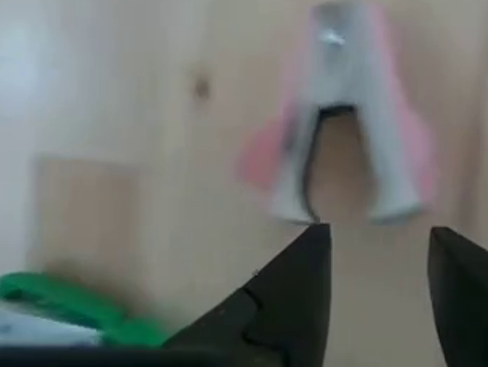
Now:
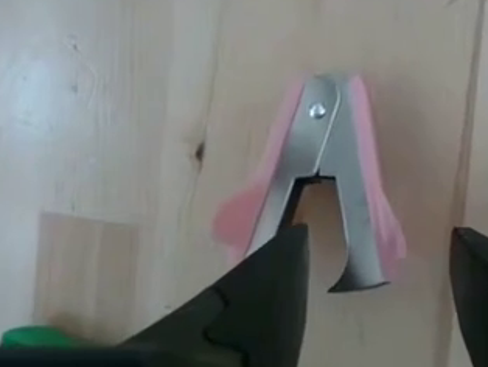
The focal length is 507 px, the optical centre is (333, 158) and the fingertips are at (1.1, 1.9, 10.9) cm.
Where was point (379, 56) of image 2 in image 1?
out of view
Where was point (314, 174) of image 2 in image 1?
[334, 107]
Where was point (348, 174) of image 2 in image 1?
[369, 106]
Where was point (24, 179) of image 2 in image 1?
[13, 120]
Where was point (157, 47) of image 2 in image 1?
out of view
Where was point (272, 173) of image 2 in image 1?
[289, 108]
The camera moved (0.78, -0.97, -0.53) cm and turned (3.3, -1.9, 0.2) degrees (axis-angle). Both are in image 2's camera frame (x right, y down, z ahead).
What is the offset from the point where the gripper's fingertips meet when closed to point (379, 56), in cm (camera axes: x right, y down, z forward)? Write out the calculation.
Same point in image 1: out of view, so can't triangulate
Depth by eye ≈ 13.7 cm
Right of the camera = (x - centre x) × depth / focal length = (379 - 333) × 13.7 / 507 = 1.2 cm
Down from the camera = (y - centre y) × depth / focal length = (56 - 158) × 13.7 / 507 = -2.8 cm
From the fingertips = (right, down, depth) - fingertips = (1.2, -2.8, 13.7) - (1.1, 1.9, 10.9) = (0.1, -4.7, 2.8) cm
Between the fingers? no
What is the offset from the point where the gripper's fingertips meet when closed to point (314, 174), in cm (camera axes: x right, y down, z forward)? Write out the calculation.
Same point in image 1: (334, 107)
Lens distortion: small
With the camera's turn undone = (334, 107) rotated by (-3.3, 1.9, -0.2) degrees = (351, 136)
Shift in y = 136 - 174 = -38 px
Pixels from centre = 136 - 158 = -22 px
Depth = (focal length × move down - pixels from centre × move ahead) / shift = (507 × (-0.97) - (-22) × (-0.53)) / (-38) = (-491.79 - 11.66) / (-38) = -503.45 / (-38) = 13.2 cm
Right of the camera = (x - centre x) × depth / focal length = (314 - 333) × 13.2 / 507 = -0.5 cm
Down from the camera = (y - centre y) × depth / focal length = (174 - 158) × 13.2 / 507 = 0.4 cm
From the fingertips = (right, down, depth) - fingertips = (-0.5, 0.4, 13.2) - (1.1, 1.9, 10.9) = (-1.6, -1.5, 2.3) cm
Between the fingers? no
